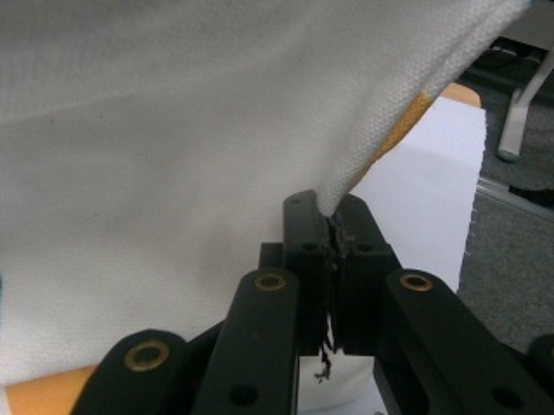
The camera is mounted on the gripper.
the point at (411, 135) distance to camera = 325 mm
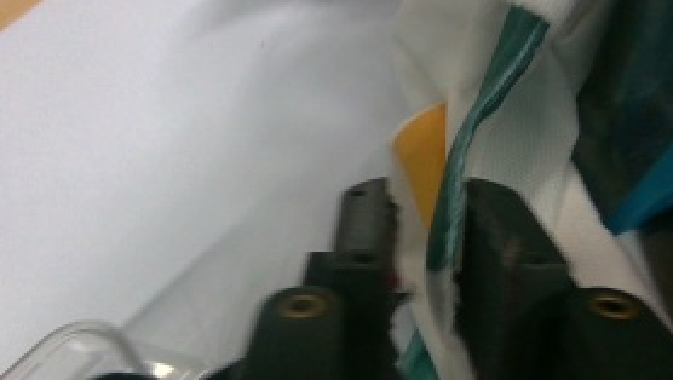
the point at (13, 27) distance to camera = 249 mm
